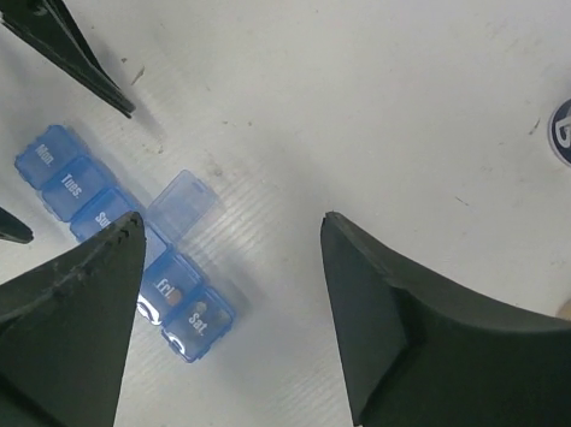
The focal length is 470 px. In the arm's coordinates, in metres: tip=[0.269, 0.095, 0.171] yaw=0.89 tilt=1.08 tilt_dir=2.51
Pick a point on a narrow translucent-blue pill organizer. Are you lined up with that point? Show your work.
Narrow translucent-blue pill organizer: at (76, 187)
Spot straight below the gripper: (257, 242)
Error right in the image ≈ -0.111 m
Error up in the image ≈ 0.032 m
Image right, in the arm's axes = (cos(yaw), sin(yaw)) = (cos(0.89), sin(0.89)) = (0.629, 0.777)
Image up, in the arm's axes = (-sin(yaw), cos(yaw)) = (-0.777, 0.629)
Move = error right * image right + error up * image up = -0.111 * (0.629, 0.777) + 0.032 * (-0.777, 0.629) = (-0.095, -0.066) m
Goal = tip + move = (0.269, 0.095) + (-0.095, -0.066) = (0.174, 0.029) m
Length of the move = sqrt((-0.095)^2 + (-0.066)^2) = 0.116 m
Lined up (within 0.02 m)? 0.116 >= 0.02, so no
